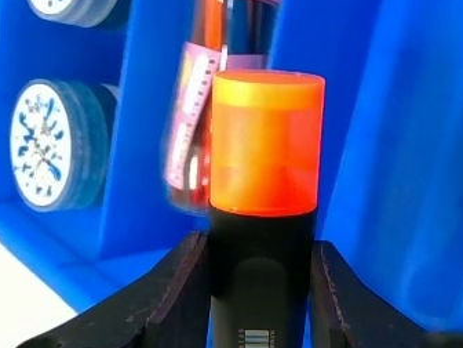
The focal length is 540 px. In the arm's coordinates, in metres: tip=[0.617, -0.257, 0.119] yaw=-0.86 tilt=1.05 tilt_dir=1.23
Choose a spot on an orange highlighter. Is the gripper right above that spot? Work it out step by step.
Orange highlighter: pixel (265, 109)
Going straight down, the gripper lands at: (410, 227)
Error right in the picture: about 0.020 m, after correcting for the viewing angle (in raw pixels, the point is left of the landing spot)
Error up in the picture: about 0.036 m
Picture right, in the arm's axes = (cos(yaw), sin(yaw)) = (cos(-0.86), sin(-0.86)) = (0.652, -0.758)
Picture up, in the arm's axes = (-sin(yaw), cos(yaw)) = (0.758, 0.652)
Move = error right * picture right + error up * picture up = 0.020 * (0.652, -0.758) + 0.036 * (0.758, 0.652) = (0.040, 0.008) m
Target = tip + move = (0.617, -0.257) + (0.040, 0.008) = (0.657, -0.249) m
Distance to move = sqrt(0.040^2 + 0.008^2) = 0.041 m
Lined up (within 0.02 m)? 0.041 >= 0.02, so no
